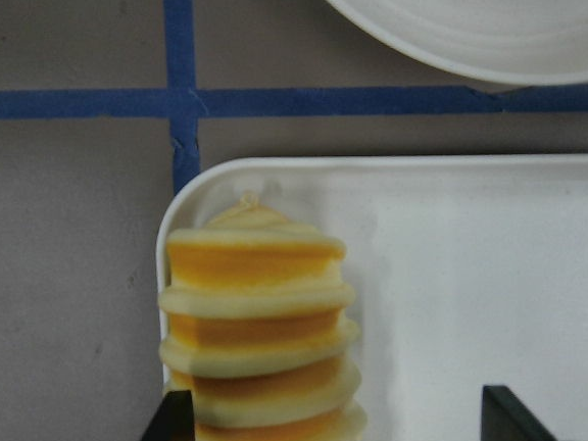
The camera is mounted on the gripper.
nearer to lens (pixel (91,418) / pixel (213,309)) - Pixel (213,309)
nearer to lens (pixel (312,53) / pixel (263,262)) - Pixel (263,262)
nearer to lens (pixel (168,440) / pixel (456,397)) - Pixel (168,440)
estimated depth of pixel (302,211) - 6.8 inches
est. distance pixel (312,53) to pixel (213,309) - 3.8 inches
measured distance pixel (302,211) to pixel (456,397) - 3.8 inches
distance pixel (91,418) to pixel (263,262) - 4.2 inches
